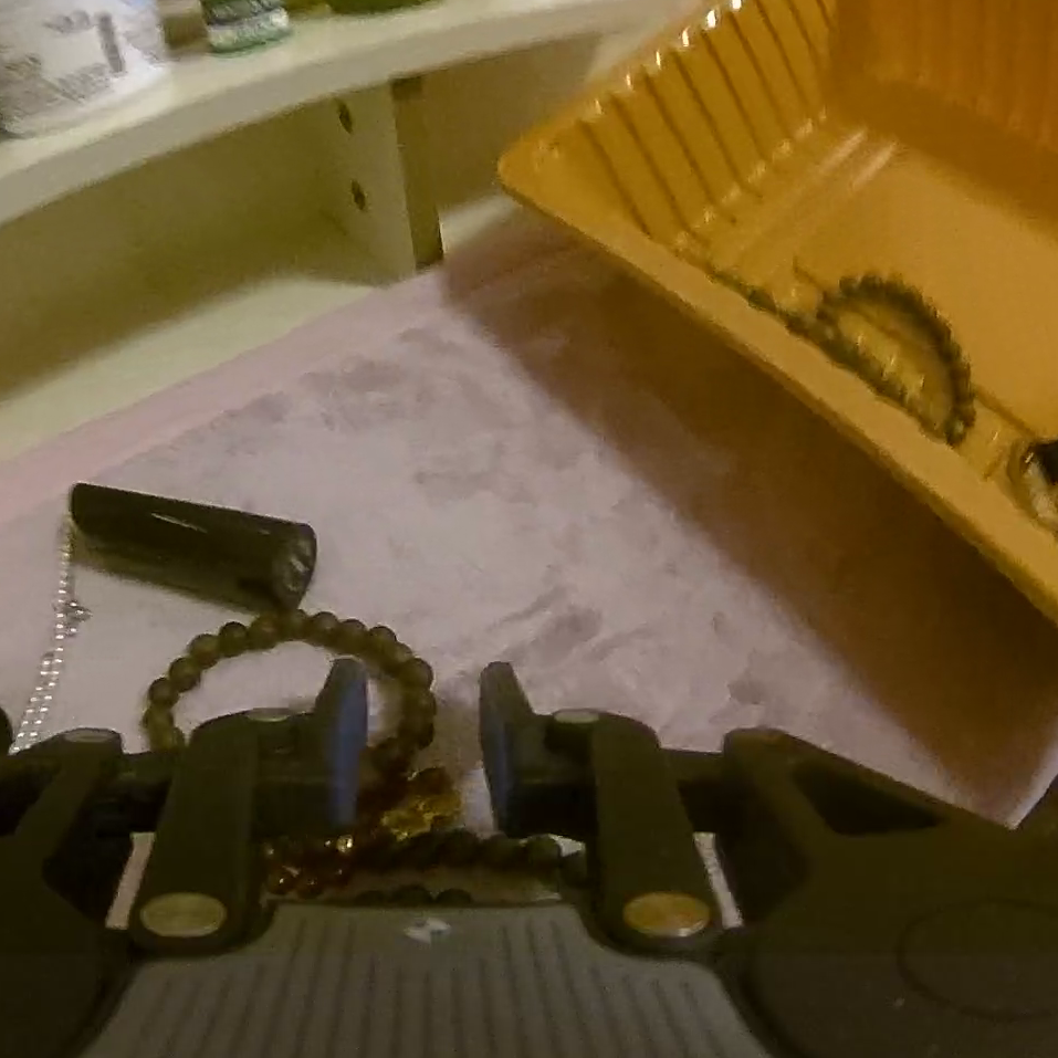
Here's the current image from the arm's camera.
Query: Which way, left or right, should the view swing so the shot moves off the beads at pixel <902, 342> and onto the black cylinder at pixel <192, 540>?
Options: left | right
Result: left
Query: When pixel columns are numbered from the left, which object has the smaller column index, the beads at pixel <902, 342> or the black cylinder at pixel <192, 540>?
Options: the beads | the black cylinder
Result: the black cylinder
